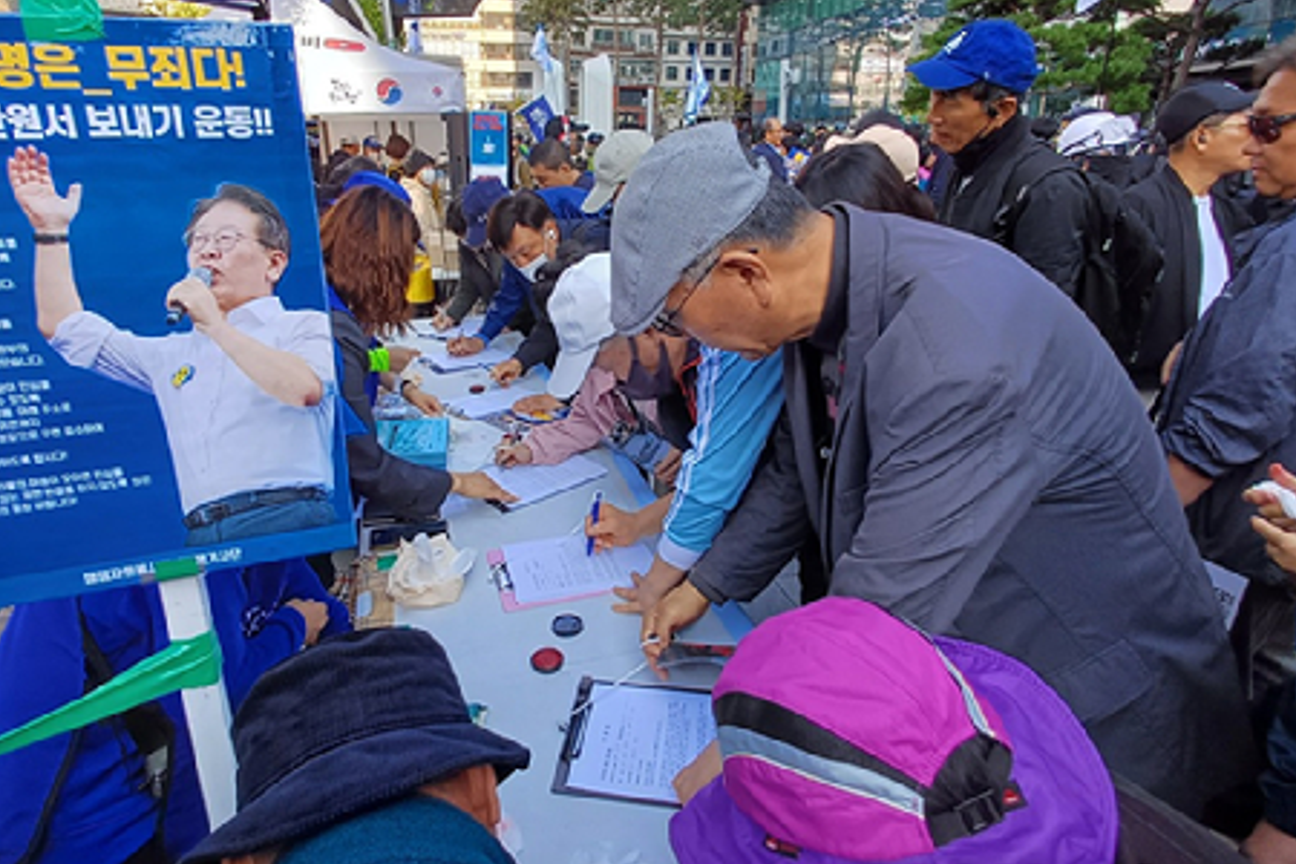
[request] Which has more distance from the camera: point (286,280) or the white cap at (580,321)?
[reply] The white cap at (580,321).
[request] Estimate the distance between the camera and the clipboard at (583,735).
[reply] About 1138 millimeters.
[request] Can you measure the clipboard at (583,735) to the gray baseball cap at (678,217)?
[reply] About 640 millimeters.
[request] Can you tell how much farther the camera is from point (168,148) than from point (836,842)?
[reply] About 109 millimeters.
